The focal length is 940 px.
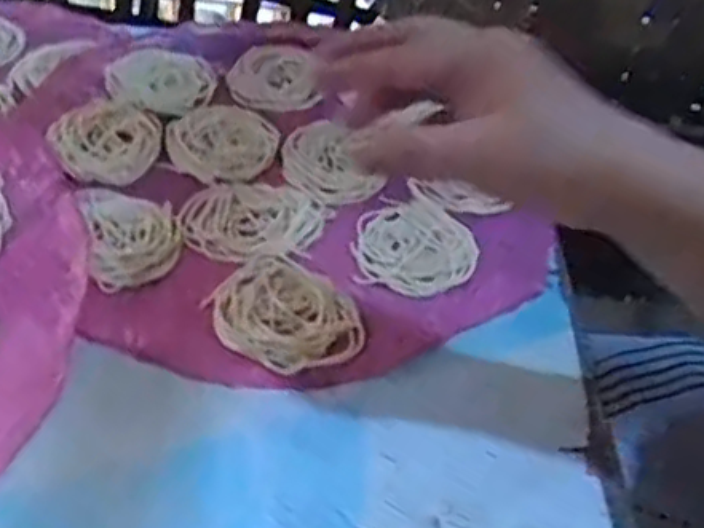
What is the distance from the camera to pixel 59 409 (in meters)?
0.440

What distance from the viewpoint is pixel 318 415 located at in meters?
0.455

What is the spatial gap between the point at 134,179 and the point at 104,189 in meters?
0.021

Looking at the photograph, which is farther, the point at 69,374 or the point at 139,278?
the point at 139,278

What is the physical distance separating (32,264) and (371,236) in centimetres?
19.3

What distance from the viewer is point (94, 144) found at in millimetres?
588

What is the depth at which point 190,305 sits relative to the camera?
1.631ft

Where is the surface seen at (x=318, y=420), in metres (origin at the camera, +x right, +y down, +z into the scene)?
(-0.016, 0.076, 0.453)

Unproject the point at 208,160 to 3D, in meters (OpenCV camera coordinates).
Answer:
(-0.091, -0.065, 0.595)

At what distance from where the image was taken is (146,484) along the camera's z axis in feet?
1.347

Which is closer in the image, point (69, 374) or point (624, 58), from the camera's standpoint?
point (69, 374)

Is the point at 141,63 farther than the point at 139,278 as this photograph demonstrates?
Yes

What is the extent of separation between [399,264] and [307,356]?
0.300 ft

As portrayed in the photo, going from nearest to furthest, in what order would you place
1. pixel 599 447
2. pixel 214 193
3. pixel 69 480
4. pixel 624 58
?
pixel 69 480, pixel 599 447, pixel 214 193, pixel 624 58

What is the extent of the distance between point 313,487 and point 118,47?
15.93 inches

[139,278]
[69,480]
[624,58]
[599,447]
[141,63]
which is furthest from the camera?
[624,58]

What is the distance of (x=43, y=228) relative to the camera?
0.524 meters

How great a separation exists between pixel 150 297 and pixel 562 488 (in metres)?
0.229

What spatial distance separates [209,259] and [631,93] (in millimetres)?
600

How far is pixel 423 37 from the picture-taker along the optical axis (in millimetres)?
404

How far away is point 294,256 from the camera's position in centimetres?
53.8

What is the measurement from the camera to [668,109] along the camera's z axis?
0.976 metres

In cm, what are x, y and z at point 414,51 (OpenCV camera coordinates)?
(2.6, -9.1, 41.4)
